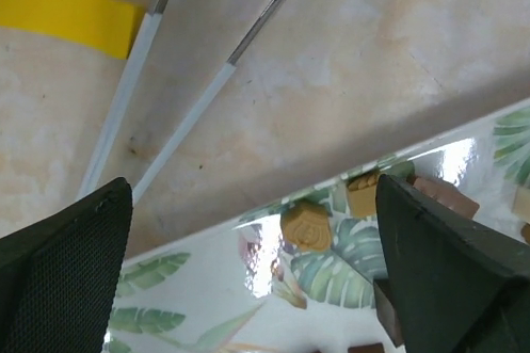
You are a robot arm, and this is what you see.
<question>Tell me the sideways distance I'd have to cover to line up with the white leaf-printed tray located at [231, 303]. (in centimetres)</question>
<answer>left by 1.3 centimetres</answer>
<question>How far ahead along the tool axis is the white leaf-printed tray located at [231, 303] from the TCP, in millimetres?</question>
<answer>roughly 12 millimetres</answer>
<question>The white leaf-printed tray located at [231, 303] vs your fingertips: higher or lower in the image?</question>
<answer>lower</answer>
